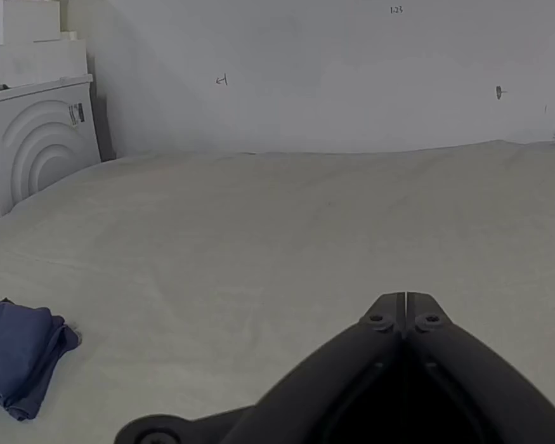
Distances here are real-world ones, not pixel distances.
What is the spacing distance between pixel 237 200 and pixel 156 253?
24.8cm

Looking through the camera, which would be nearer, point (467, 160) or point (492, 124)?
point (467, 160)

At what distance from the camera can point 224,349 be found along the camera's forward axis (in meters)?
0.418

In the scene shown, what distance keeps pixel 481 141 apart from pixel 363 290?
0.866 meters

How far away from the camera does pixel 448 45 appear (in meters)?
0.939

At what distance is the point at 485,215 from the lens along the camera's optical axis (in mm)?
575

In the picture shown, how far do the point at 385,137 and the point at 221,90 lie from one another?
623 millimetres

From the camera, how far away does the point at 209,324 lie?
461 mm

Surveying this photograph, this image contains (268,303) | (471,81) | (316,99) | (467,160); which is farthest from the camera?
(316,99)

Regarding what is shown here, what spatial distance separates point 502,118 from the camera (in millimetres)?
972

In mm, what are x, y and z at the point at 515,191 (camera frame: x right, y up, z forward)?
(491, 48, 634)

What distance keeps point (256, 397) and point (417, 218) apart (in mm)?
426

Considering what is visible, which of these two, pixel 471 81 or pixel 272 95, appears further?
pixel 272 95

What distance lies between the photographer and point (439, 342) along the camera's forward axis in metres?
0.082

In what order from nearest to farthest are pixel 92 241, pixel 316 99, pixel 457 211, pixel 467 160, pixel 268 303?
pixel 268 303 < pixel 457 211 < pixel 92 241 < pixel 467 160 < pixel 316 99

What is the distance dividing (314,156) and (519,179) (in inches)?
23.94

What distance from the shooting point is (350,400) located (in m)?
0.072

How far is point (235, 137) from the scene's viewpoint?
1332mm

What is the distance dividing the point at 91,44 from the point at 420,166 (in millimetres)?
1501

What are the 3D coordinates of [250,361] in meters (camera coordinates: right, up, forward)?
(-0.037, -0.155, 0.396)

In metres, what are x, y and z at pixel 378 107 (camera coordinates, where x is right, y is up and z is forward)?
(0.324, 0.375, 1.105)

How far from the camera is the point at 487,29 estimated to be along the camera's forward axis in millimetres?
869

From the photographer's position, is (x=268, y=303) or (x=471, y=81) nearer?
(x=268, y=303)
